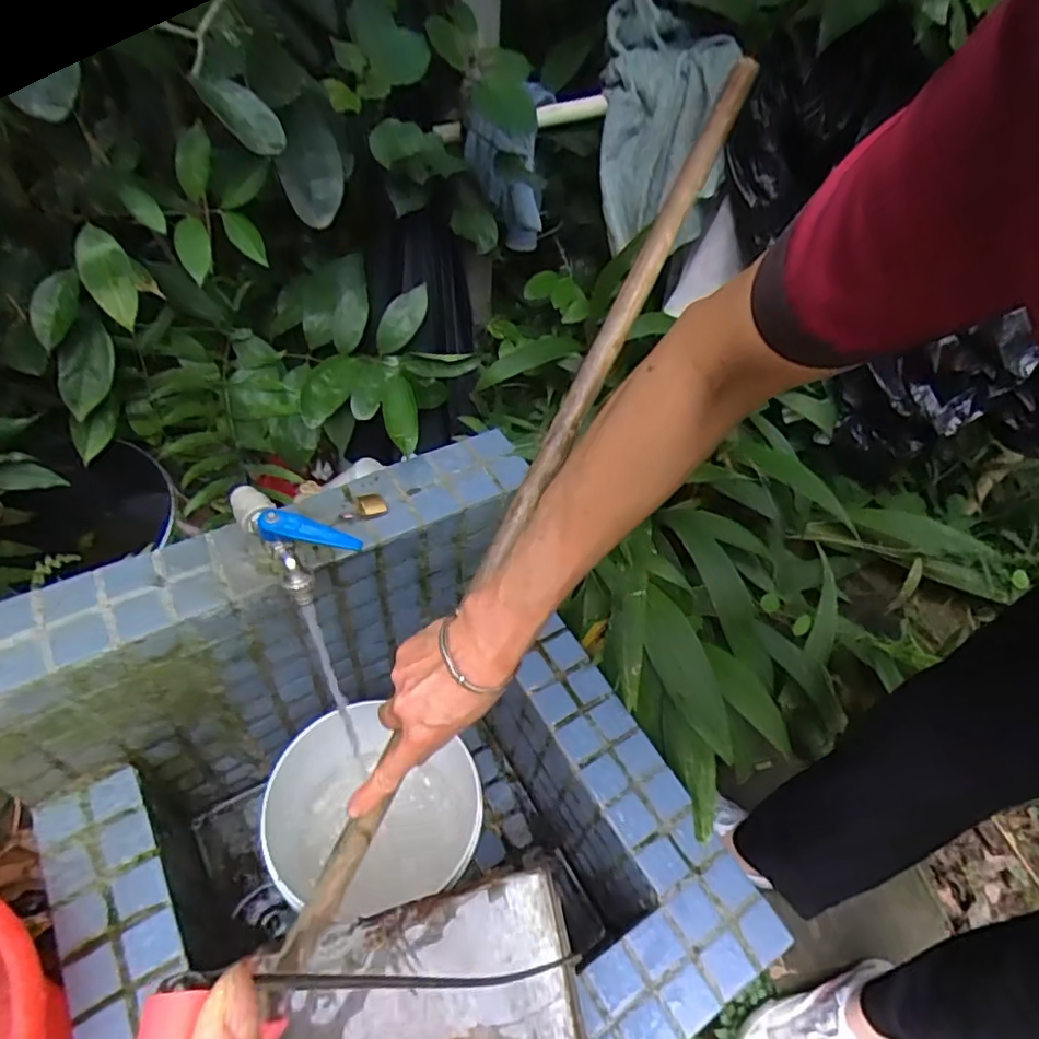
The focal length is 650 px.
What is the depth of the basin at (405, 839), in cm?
88.3
